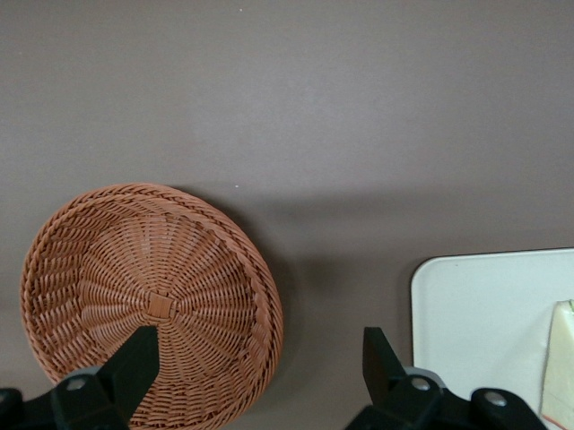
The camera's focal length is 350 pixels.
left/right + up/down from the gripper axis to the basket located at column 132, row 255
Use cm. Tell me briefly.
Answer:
The gripper should go 17.2 centimeters left and 3.1 centimeters down.
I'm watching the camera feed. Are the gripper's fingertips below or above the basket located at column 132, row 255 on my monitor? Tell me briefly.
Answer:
The gripper's fingertips appear below the basket located at column 132, row 255 in the picture.
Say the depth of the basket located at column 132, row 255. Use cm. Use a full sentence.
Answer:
Seen from the camera, the basket located at column 132, row 255 lies at a depth of 40.9 centimeters.
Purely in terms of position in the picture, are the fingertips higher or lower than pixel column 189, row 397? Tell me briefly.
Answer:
In the picture, the fingertips appear higher than pixel column 189, row 397.
